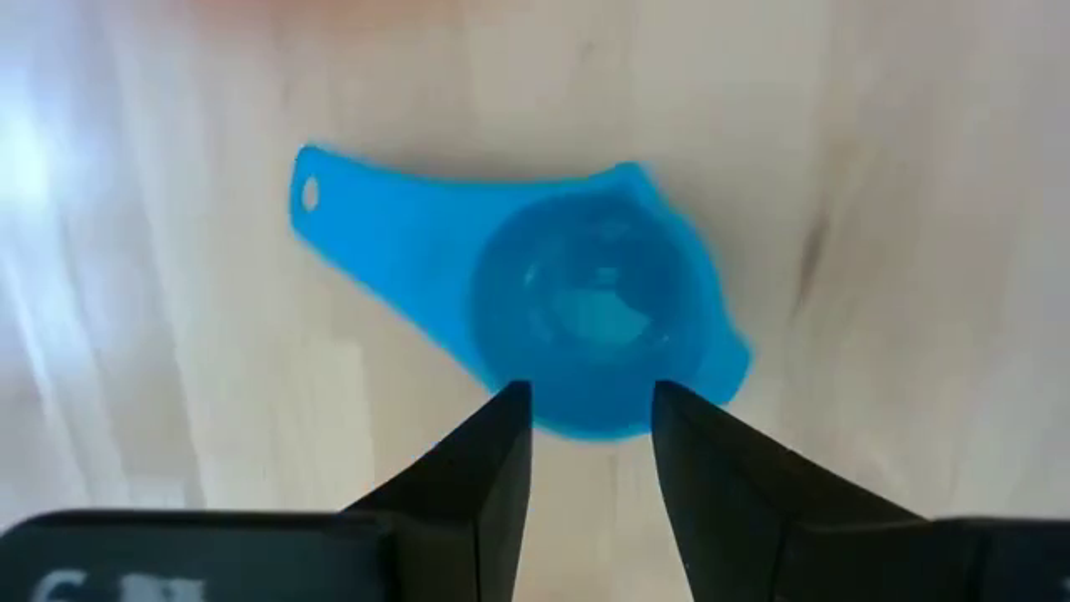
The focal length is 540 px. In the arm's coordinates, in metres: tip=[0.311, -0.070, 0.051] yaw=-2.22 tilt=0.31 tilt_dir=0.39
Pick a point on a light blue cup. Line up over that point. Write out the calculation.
Light blue cup: at (552, 275)
Going straight down, the gripper lands at: (622, 340)
Gap right in the image ≈ -0.022 m
Gap up in the image ≈ 0.019 m
Image right, in the arm's axes = (cos(yaw), sin(yaw)) = (cos(-2.22), sin(-2.22)) = (-0.605, -0.797)
Image up, in the arm's axes = (-sin(yaw), cos(yaw)) = (0.797, -0.605)
Move = gap right * image right + gap up * image up = -0.022 * (-0.605, -0.797) + 0.019 * (0.797, -0.605) = (0.028, 0.006) m
Target = tip + move = (0.311, -0.070) + (0.028, 0.006) = (0.339, -0.064) m
Length of the move = sqrt(0.028^2 + 0.006^2) = 0.029 m
Lined up before the move (within 0.02 m)? 0.029 >= 0.02, so no
